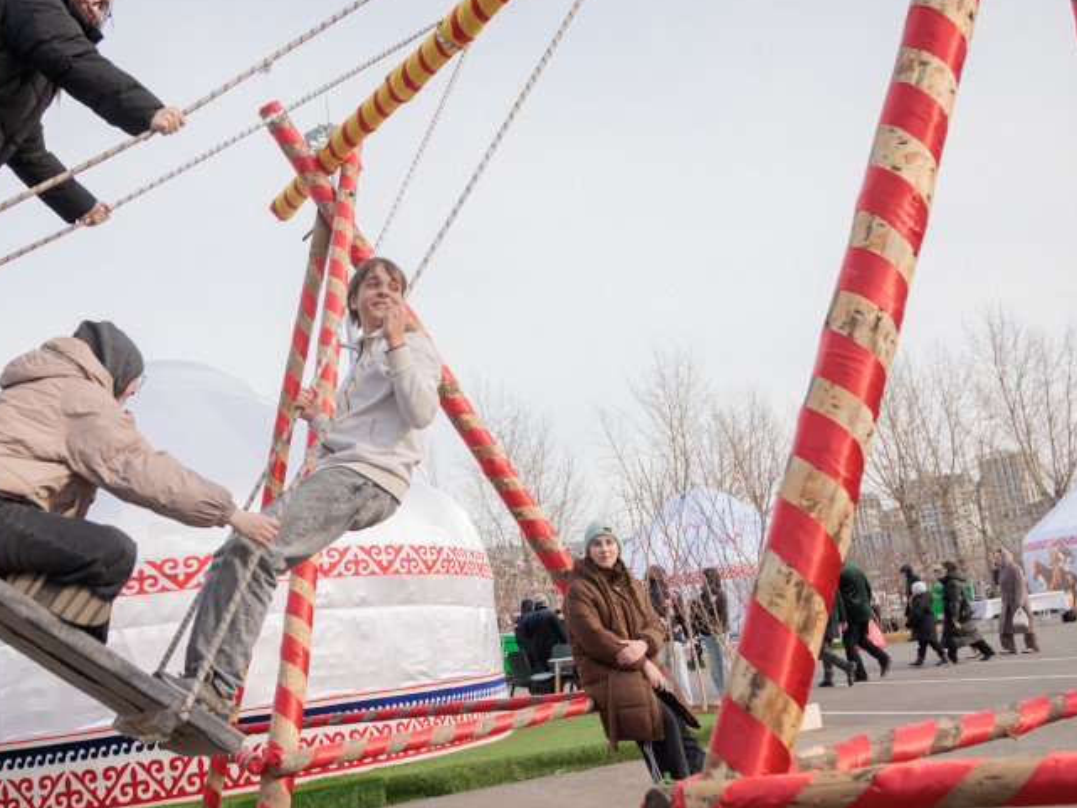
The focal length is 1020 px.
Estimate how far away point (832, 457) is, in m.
1.646
